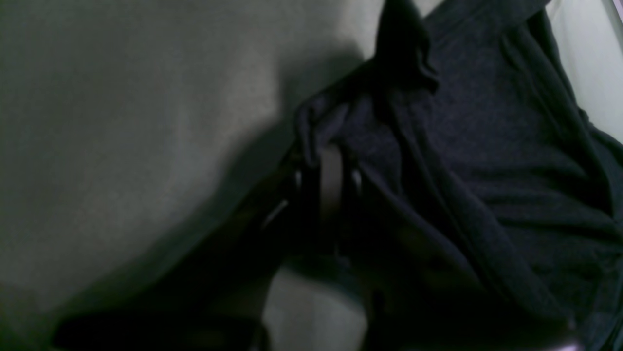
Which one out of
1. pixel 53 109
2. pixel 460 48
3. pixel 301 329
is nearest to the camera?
pixel 53 109

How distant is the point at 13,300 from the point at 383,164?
0.569 feet

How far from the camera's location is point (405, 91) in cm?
15.7

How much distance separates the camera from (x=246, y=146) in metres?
0.134

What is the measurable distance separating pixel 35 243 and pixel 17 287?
0.059 ft

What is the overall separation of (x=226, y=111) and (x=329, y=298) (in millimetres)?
116

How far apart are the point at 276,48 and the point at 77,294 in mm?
143

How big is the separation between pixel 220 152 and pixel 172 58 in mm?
47

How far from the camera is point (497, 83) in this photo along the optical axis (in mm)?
202

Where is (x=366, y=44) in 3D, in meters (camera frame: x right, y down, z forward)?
(0.030, -0.082, 0.161)

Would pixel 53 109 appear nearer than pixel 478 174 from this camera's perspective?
Yes

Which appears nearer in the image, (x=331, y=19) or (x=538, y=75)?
(x=331, y=19)

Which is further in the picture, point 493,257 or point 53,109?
point 493,257

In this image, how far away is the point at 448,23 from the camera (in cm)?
17.8

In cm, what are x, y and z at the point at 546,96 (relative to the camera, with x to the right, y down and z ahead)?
(19.2, -6.8, 21.8)

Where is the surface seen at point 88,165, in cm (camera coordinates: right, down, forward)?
(-9.5, -0.6, 10.9)

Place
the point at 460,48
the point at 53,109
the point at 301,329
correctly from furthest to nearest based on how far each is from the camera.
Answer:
the point at 460,48 → the point at 301,329 → the point at 53,109

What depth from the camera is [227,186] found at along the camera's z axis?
0.130 metres

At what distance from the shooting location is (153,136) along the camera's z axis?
118 millimetres

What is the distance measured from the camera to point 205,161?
0.126 meters

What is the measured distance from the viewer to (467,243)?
169 millimetres

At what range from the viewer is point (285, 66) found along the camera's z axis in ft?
0.464

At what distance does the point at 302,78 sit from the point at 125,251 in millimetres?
119
